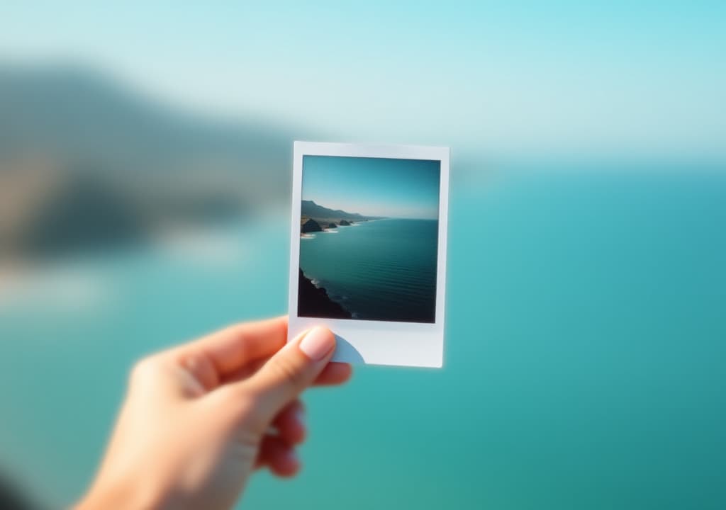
- Set the gripper width for the polaroid photo seen at [371, 250]: how wide is it? No need to be exact.
- approx. 74 millimetres
- How long is the polaroid photo seen at [371, 250], measured along its longest visible side? No need to be exact.
- approx. 106 millimetres
